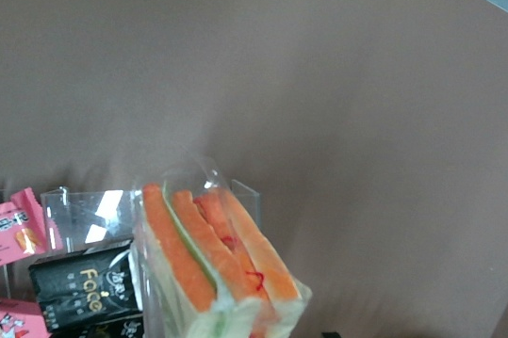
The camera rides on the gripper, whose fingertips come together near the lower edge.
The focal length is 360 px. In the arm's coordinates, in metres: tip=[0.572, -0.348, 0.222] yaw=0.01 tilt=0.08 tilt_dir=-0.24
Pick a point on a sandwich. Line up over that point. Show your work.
Sandwich: pixel (215, 297)
Where the gripper would land: (218, 336)
Error right in the picture: about -0.001 m
Error up in the picture: about 0.027 m
Picture right, in the arm's axes = (cos(yaw), sin(yaw)) = (cos(0.01), sin(0.01)) = (1.000, 0.010)
Picture up, in the arm's axes = (-sin(yaw), cos(yaw)) = (-0.010, 1.000)
Move = error right * picture right + error up * picture up = -0.001 * (1.000, 0.010) + 0.027 * (-0.010, 1.000) = (-0.001, 0.027) m
New position = tip + move = (0.572, -0.348) + (-0.001, 0.027) = (0.571, -0.321) m
Distance to move = sqrt((-0.001)^2 + 0.027^2) = 0.027 m
Already lined up (within 0.02 m)? 0.027 >= 0.02, so no
